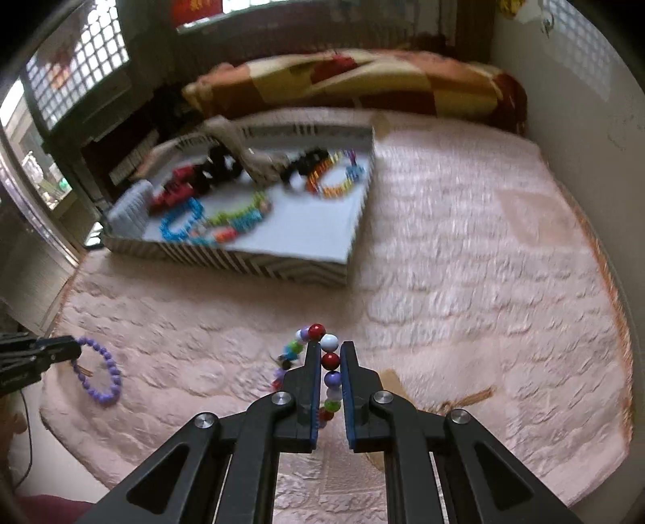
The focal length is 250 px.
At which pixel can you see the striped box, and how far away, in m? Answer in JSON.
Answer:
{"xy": [250, 262], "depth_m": 0.184}

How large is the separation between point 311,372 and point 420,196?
0.746 ft

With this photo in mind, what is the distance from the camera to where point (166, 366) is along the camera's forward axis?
0.168 m

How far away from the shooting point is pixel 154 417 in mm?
146

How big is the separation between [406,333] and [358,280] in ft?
0.185

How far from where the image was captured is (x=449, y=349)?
0.534 feet

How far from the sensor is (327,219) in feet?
0.757

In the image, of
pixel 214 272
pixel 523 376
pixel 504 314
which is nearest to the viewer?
pixel 523 376

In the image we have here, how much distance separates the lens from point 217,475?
0.175 ft

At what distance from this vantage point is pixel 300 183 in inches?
10.31

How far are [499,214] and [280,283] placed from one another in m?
0.254

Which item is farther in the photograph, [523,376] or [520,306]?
[520,306]

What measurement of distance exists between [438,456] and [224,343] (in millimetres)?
164

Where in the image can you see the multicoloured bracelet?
(331, 361)

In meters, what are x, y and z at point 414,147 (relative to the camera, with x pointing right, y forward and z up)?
(0.127, 0.299, 0.196)

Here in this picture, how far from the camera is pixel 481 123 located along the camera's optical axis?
314 mm

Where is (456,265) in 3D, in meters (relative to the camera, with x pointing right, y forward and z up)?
(0.117, 0.199, 0.017)

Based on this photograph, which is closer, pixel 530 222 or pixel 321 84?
pixel 530 222

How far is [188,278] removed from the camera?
0.211 m
